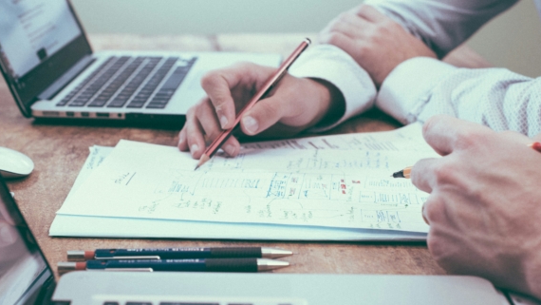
I'd like to know the distance between the red pen seen at [252, 103] and the black pen seen at [176, 264]. Measure in cm. Answer in a sentence.
Answer: That's roughly 18.2 cm.
Let me know the depth of the black pen seen at [176, 264]. Measure in cm. Answer in a sentence.
Answer: Its depth is about 31.5 cm.
Estimate the camera's range to the notebook paper seen at [266, 182]. Measure in cm. Answer in a sentence.
Answer: Its depth is about 39.9 cm.
Determine the physical width of the shirt cuff seen at [337, 77]. Measure in cm. Tell me briefly.
Answer: Roughly 8.0 cm.
